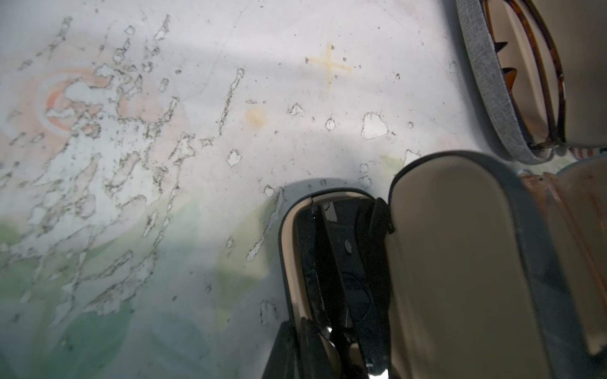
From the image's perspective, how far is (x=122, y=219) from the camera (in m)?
0.097

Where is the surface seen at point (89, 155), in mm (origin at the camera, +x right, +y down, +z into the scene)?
(-95, -20, 97)

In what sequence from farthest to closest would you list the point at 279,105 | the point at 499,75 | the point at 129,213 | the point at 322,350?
the point at 499,75
the point at 279,105
the point at 129,213
the point at 322,350

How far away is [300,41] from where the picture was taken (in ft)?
0.450

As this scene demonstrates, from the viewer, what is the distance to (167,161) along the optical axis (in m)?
0.106

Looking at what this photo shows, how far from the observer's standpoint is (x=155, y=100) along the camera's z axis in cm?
10.8

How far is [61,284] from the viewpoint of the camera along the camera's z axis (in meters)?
0.088

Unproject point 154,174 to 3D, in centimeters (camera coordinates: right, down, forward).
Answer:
(-6.9, -1.2, 10.3)

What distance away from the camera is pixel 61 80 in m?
0.099

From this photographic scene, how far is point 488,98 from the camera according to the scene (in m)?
0.156

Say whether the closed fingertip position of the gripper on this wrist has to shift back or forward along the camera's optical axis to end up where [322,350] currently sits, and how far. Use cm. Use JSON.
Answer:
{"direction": "back", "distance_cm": 2.4}

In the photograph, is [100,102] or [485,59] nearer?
[100,102]

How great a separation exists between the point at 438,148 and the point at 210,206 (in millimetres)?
160

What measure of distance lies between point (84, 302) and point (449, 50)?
0.278m

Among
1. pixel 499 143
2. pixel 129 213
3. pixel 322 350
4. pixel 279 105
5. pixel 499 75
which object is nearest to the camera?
pixel 322 350

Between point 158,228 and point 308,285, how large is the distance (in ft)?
0.243

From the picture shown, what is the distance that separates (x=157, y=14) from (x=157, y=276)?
0.129m

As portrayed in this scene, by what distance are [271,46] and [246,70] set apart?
0.024 metres

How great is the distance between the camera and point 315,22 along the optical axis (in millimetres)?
143

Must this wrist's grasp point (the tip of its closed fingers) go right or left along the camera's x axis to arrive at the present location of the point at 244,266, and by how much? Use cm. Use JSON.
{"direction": "left", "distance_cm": 2.7}

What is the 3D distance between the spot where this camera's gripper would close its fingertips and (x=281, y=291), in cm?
1.9

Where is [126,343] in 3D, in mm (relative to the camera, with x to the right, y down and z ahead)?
(-73, 57, 90)

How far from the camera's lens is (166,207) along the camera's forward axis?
4.03 inches

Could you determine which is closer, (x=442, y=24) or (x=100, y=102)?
(x=100, y=102)

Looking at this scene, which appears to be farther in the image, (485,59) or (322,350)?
(485,59)

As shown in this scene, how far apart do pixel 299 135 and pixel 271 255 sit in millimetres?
67

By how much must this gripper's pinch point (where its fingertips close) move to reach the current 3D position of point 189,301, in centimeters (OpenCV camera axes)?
(-5.0, -0.7, 0.4)
